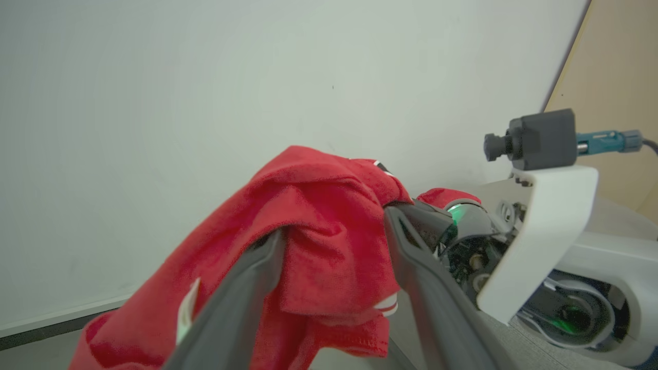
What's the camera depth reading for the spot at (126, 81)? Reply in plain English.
The camera sees the spot at (126, 81) at a depth of 438mm.
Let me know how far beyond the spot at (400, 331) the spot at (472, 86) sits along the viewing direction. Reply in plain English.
The depth gap between the spot at (400, 331) and the farther spot at (472, 86) is 464mm.
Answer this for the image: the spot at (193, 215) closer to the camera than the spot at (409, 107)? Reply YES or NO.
YES
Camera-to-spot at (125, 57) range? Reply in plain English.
The camera's distance to the spot at (125, 57) comes out to 423mm.
